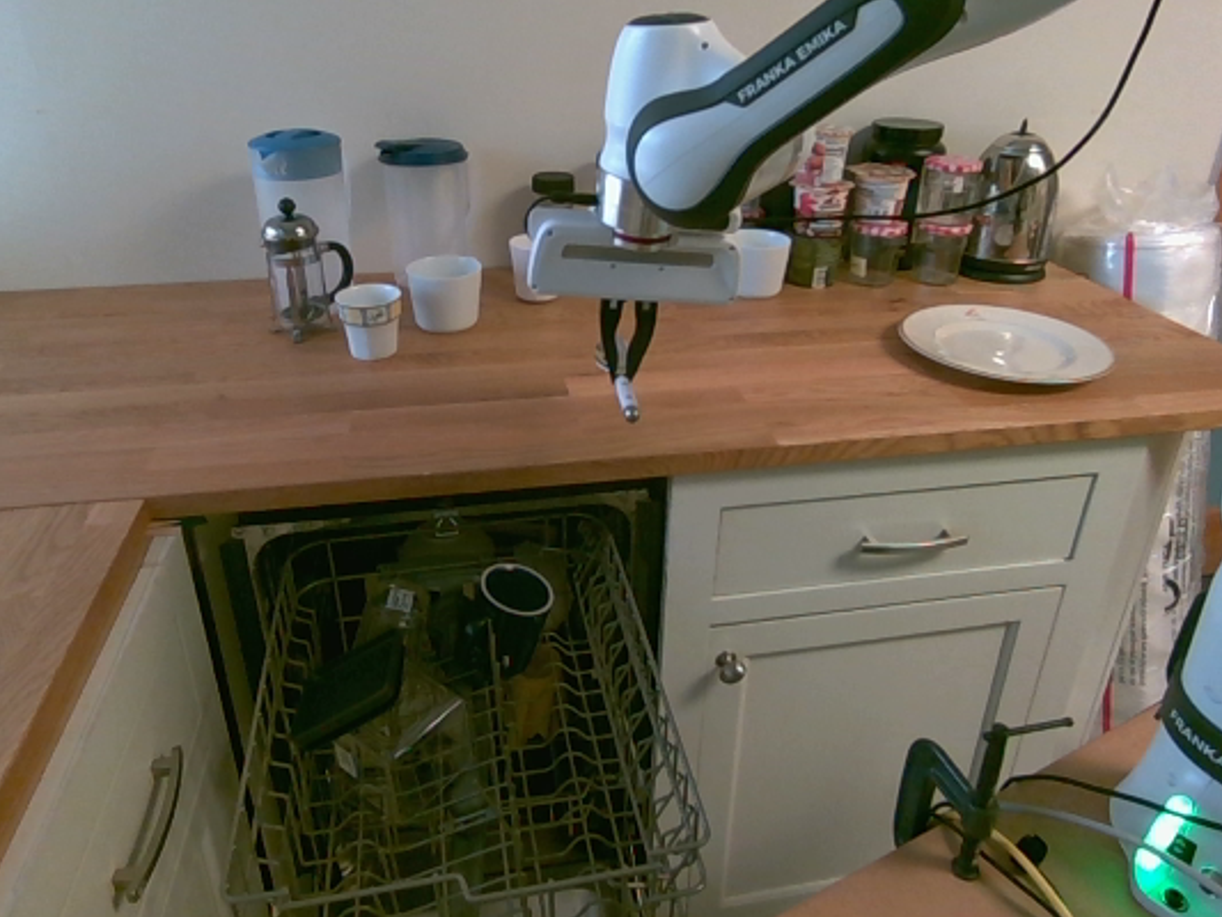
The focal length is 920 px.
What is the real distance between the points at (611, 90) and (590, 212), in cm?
11.4
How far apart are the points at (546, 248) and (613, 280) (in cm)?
7.0
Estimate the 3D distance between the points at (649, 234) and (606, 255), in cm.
5.6
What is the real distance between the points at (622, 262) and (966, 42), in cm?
35.2
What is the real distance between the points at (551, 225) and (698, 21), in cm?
21.2
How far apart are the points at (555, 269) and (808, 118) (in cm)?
30.6
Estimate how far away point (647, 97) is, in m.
0.744
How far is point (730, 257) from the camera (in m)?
0.840
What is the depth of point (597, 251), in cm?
84.4
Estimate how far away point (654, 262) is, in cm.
84.8
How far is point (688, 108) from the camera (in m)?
0.641
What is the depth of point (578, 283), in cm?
85.8
